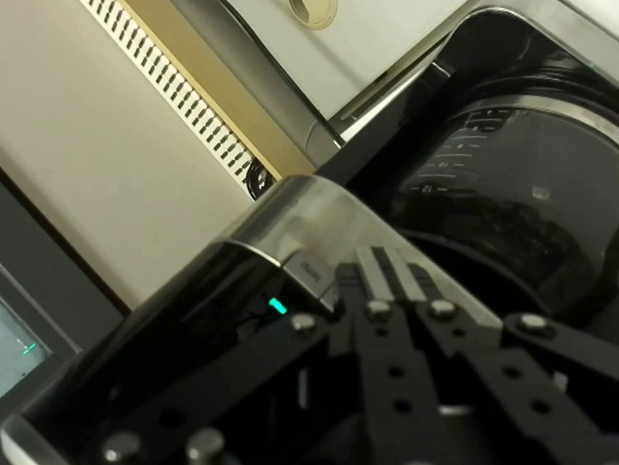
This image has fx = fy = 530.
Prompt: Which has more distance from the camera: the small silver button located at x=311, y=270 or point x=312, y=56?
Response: That's point x=312, y=56.

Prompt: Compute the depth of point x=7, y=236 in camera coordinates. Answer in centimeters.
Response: It's about 46.5 cm away.

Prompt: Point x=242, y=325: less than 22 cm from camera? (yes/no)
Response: Yes.

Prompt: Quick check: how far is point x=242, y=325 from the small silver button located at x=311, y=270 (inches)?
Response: About 1.1 in.

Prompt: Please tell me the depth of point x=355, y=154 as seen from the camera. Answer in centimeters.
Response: It's roughly 29.5 cm from the lens.

